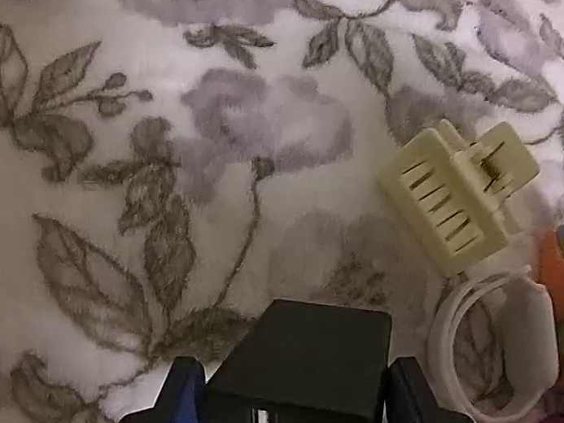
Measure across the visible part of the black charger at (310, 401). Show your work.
Actual size ≈ 4.0 cm
Opposite edges: (203, 389), (382, 410)
Apparent size = √((382 - 203)² + (410 - 389)²) = 180 px
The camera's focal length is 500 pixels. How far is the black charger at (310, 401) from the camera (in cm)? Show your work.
Depth = focal length × actual size / apparent size = 500 × 4.0 / 180 = 11.1 cm
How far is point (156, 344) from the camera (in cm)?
15.5
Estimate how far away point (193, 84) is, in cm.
18.5
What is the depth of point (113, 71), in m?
0.178
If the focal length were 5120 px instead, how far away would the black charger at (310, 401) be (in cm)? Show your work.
Depth = focal length × actual size / apparent size = 5120 × 4.0 / 180 = 113.8 cm
